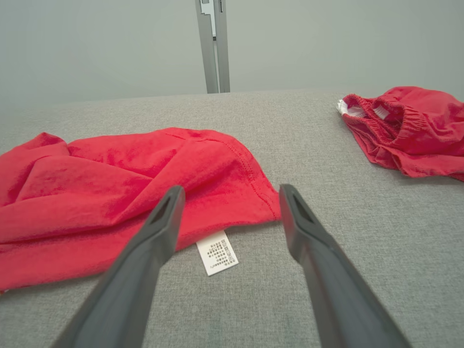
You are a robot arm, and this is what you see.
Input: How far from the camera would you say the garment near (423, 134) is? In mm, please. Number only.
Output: 228
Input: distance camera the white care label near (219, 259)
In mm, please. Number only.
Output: 191
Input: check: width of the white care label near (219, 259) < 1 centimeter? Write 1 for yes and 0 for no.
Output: 0
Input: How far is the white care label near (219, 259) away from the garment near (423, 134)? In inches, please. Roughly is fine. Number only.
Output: 9
